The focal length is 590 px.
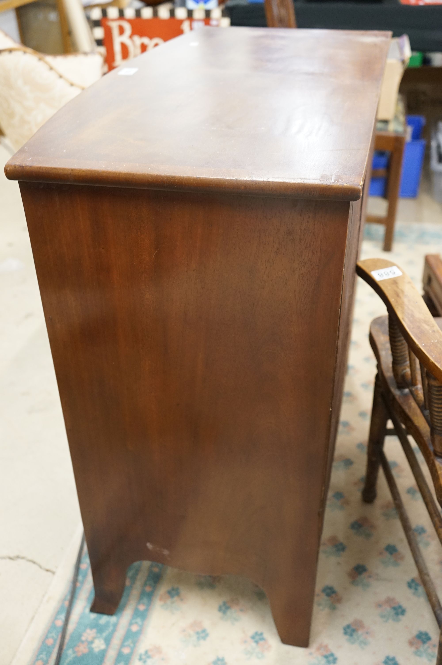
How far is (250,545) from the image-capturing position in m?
1.12

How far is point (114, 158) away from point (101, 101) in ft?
0.97

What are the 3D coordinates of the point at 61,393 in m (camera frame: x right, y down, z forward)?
(-0.28, 0.11, 1.03)

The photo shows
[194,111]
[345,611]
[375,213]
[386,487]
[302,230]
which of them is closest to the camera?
[302,230]

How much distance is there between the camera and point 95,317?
3.06 feet

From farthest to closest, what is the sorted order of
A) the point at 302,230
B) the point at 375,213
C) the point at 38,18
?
1. the point at 38,18
2. the point at 375,213
3. the point at 302,230

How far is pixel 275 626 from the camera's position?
1270 millimetres

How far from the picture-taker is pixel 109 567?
123cm

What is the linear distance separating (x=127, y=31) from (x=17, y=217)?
108 centimetres

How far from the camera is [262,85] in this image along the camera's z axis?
1152mm

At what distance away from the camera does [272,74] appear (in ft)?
4.06

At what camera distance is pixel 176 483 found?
109cm

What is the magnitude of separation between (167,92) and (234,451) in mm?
676

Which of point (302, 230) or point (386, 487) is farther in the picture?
point (386, 487)

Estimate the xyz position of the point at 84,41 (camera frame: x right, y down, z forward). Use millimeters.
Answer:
(-879, -1877, 3836)

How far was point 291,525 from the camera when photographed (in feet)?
3.48

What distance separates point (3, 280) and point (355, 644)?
77.3 inches

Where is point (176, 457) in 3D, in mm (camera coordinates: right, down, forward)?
(-79, 223, 1055)

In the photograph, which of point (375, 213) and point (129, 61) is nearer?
point (129, 61)

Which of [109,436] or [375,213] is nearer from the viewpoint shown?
[109,436]

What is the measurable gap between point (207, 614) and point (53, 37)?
12.8 feet

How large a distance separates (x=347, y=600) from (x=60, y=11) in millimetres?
3918

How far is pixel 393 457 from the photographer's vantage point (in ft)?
5.48
